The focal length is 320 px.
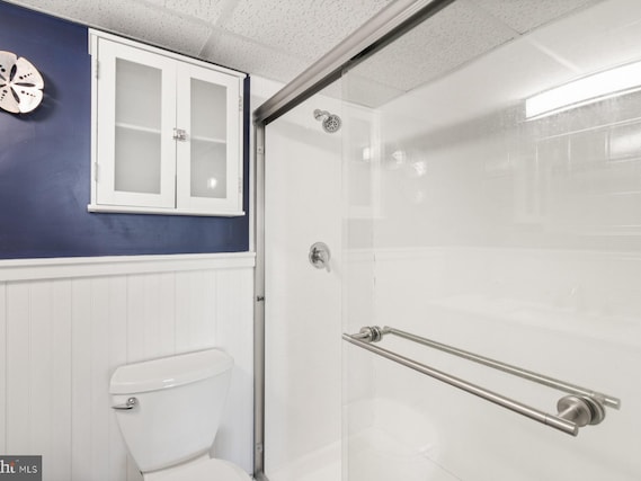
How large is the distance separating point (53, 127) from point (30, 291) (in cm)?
63

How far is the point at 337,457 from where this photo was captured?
1.27 meters

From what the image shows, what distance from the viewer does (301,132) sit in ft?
4.73

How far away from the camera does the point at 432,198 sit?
36.9 inches

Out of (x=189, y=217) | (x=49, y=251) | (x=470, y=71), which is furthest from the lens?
(x=189, y=217)

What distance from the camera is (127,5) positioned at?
1.18 metres

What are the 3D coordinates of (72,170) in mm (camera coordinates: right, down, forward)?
(-977, -276, 1279)

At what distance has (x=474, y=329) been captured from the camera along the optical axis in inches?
33.1

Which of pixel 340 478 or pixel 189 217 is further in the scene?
pixel 189 217

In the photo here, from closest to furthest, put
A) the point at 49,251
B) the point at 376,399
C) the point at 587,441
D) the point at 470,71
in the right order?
the point at 587,441 → the point at 470,71 → the point at 376,399 → the point at 49,251

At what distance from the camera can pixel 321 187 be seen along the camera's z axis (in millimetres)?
1356

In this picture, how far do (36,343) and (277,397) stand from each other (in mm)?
1016

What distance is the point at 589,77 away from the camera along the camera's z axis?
62 cm

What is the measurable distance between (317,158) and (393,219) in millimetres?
513

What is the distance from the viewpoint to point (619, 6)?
1.94 feet

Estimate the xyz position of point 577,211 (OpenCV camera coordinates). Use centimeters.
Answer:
(52, -6, 64)

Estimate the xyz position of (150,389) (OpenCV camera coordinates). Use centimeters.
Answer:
(-64, 56, 121)

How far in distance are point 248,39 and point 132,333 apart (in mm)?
1369

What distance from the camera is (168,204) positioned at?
1.39 meters

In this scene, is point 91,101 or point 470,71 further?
point 91,101

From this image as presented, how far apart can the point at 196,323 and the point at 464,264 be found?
1.25 metres

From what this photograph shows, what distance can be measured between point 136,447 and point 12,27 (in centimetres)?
161
